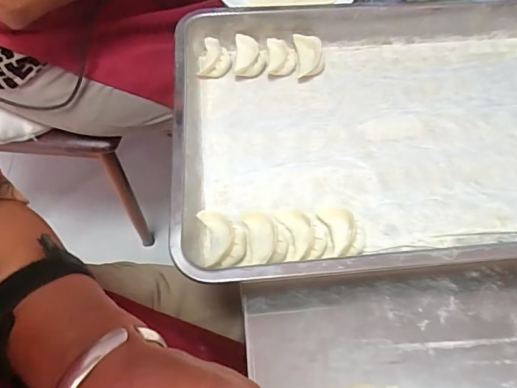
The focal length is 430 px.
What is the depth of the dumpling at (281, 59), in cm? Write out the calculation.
Edge pixels: (280, 39), (280, 76)
True span ≈ 4.3 cm
Apparent span = 76 - 39 = 37 px
Distance from the camera = focal length * true span / apparent span = 430 * 4.3 / 37 = 50.0 cm
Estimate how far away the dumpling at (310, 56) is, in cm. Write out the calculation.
Edge pixels: (296, 33), (301, 78)
True span ≈ 5.4 cm
Apparent span = sqrt((301 - 296)^2 + (78 - 33)^2) = 45 px
Distance from the camera = focal length * true span / apparent span = 430 * 5.4 / 45 = 51.6 cm
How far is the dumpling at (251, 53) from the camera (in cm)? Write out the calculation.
Edge pixels: (248, 35), (248, 77)
True span ≈ 5.0 cm
Apparent span = 77 - 35 = 42 px
Distance from the camera = focal length * true span / apparent span = 430 * 5.0 / 42 = 51.2 cm
